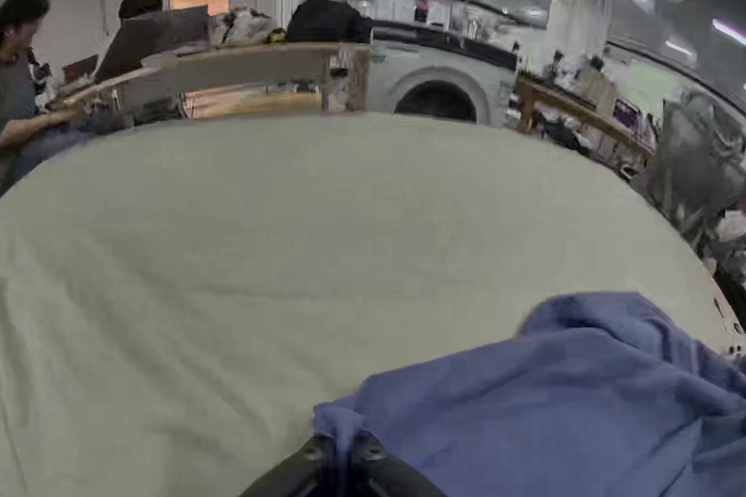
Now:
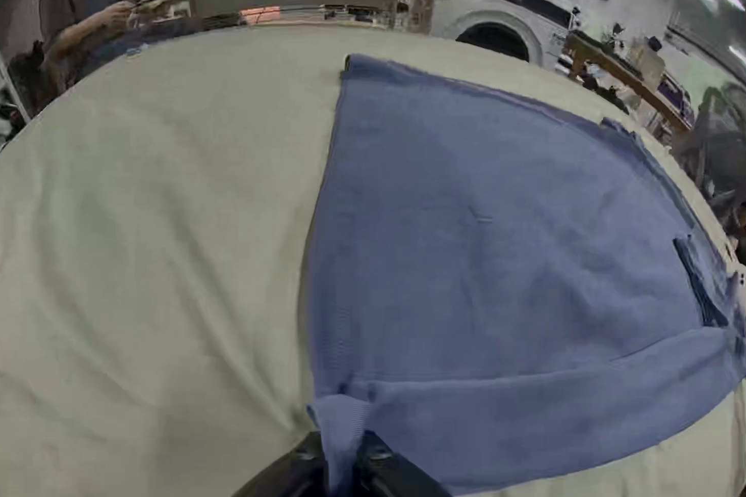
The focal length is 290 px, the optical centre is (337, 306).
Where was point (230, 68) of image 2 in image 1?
[87, 240]
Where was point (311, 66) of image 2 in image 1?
[166, 238]
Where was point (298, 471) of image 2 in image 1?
on the gripper
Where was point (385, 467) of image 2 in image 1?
on the gripper
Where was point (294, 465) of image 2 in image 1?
on the gripper
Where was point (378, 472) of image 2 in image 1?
on the gripper
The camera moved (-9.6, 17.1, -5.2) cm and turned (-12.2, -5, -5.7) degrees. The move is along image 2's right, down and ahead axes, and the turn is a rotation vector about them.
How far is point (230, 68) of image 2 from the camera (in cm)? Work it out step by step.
Match in image 1: (87, 240)
Lens distortion: too large to triangulate
Estimated depth ~ 28.5 cm
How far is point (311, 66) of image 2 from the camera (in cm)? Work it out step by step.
Match in image 1: (166, 238)
Lens distortion: too large to triangulate
Estimated depth ~ 27.9 cm
